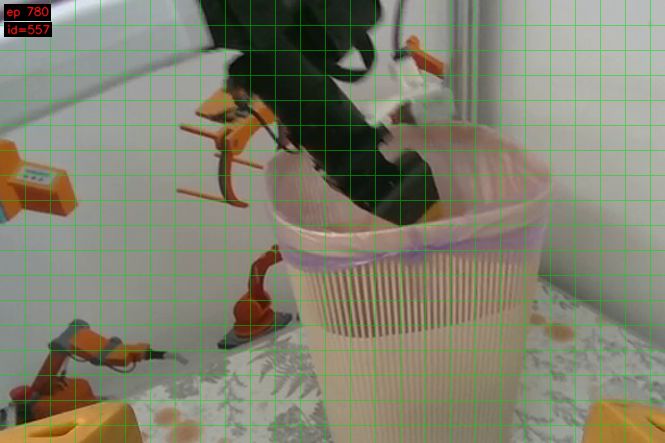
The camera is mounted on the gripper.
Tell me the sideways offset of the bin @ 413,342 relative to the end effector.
Estimate: 46 mm to the right.
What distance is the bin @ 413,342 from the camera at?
Roughly 462 mm from the viewpoint.
